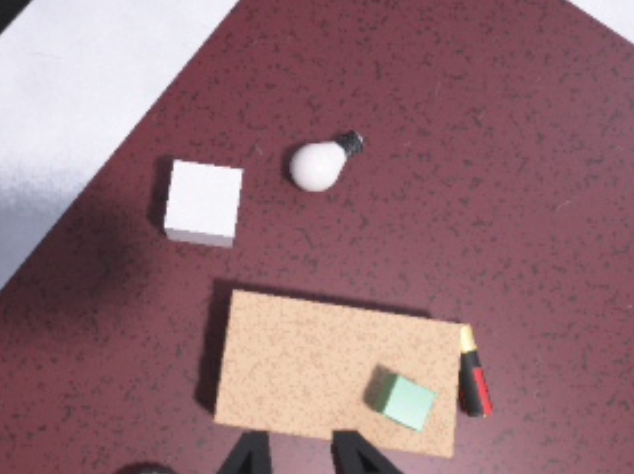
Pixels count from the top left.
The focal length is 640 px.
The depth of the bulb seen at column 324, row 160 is thirty-seven centimetres.
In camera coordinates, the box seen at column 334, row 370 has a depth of thirty-four centimetres.
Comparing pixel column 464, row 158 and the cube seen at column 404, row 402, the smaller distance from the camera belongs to the cube seen at column 404, row 402.
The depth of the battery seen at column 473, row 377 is thirty-seven centimetres.
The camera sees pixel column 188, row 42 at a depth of thirty-nine centimetres.
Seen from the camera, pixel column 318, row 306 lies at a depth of thirty-four centimetres.
